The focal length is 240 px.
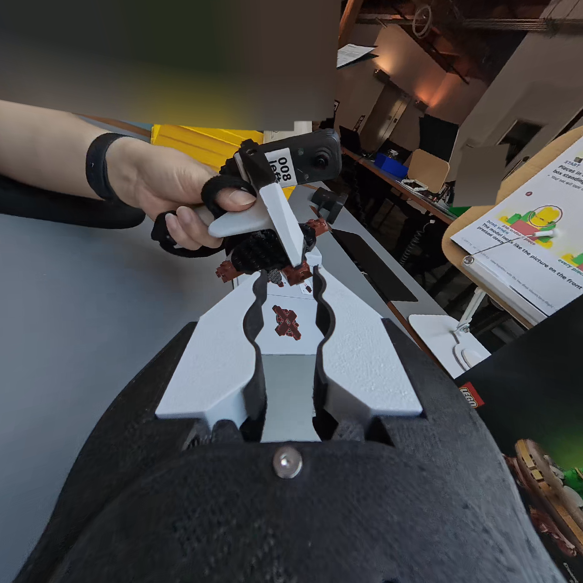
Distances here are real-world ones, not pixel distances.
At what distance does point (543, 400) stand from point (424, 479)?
10.24 inches

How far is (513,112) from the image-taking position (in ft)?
12.046

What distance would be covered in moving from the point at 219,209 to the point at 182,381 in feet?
0.475

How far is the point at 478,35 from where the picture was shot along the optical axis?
4218mm

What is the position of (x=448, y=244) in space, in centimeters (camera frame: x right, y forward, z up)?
(24.6, 38.3, 7.3)

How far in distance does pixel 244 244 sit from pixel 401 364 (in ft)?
0.410

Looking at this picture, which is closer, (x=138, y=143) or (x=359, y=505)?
(x=359, y=505)

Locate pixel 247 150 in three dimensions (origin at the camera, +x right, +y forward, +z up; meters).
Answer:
(-0.033, 0.184, 0.106)

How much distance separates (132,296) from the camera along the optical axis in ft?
0.824

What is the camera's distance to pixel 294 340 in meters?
0.294

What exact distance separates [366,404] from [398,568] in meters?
0.030

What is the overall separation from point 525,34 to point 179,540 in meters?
6.483

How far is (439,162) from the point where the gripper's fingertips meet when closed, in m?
2.157

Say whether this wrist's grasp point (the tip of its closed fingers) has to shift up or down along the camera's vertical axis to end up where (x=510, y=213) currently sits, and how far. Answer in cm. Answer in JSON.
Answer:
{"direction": "up", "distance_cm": 9.4}

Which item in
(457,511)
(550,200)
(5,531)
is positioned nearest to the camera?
(457,511)

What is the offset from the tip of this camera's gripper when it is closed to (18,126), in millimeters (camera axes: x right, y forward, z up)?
(-255, 77, 142)

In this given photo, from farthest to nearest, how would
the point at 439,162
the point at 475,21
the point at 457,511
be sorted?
the point at 475,21
the point at 439,162
the point at 457,511

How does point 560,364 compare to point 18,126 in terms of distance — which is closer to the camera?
point 560,364

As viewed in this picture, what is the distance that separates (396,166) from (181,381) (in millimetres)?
2689

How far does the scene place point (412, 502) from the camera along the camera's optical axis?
0.045 meters

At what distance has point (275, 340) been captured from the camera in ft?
0.928

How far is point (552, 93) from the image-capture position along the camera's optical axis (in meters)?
3.305

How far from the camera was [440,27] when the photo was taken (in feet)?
14.357

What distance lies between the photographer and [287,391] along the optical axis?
0.798ft

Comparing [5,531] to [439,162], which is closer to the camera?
[5,531]

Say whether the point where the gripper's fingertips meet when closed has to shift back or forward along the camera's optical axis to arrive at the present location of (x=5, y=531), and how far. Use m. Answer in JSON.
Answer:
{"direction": "back", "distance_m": 0.030}

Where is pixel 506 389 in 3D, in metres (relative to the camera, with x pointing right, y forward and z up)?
(0.209, 0.238, -0.095)
